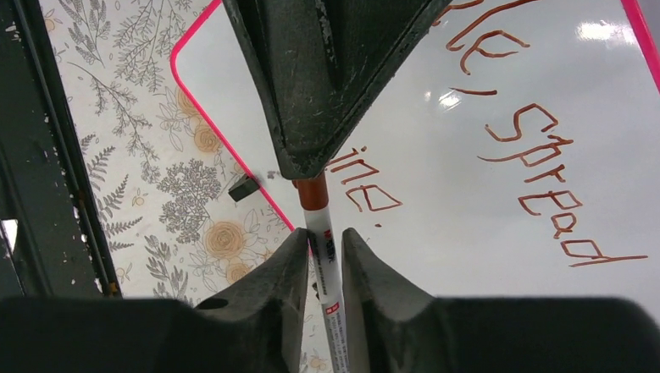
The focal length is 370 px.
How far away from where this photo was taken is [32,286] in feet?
1.097

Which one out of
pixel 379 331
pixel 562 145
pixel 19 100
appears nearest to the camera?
pixel 379 331

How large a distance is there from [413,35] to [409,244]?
25.3 cm

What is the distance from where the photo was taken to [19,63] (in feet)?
1.040

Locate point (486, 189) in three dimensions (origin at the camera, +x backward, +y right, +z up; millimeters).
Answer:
(-269, 115, -2)

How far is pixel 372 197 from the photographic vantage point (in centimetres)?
31.2

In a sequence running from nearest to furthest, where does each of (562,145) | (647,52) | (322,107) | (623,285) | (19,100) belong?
1. (322,107)
2. (647,52)
3. (562,145)
4. (623,285)
5. (19,100)

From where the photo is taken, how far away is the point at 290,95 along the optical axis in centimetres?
10.6

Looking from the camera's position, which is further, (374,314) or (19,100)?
(19,100)

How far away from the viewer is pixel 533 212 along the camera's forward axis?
0.863 feet

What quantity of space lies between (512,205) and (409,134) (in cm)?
9.0

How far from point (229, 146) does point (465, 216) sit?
21.8 cm

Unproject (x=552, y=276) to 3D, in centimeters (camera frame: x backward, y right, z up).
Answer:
(-28.3, 17.3, -7.0)

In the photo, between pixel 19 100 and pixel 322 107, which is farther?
pixel 19 100

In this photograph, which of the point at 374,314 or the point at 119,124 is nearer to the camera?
the point at 374,314

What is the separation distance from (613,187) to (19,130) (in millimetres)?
470

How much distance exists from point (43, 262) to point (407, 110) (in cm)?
35.3

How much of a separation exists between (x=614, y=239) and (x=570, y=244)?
2.6 cm

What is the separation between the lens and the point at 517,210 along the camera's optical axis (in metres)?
0.267

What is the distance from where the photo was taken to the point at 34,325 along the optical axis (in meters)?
0.032

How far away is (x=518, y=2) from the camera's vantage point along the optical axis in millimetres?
205

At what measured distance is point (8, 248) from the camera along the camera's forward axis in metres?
0.326

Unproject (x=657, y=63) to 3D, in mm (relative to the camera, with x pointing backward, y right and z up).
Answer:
(-197, 176, 66)
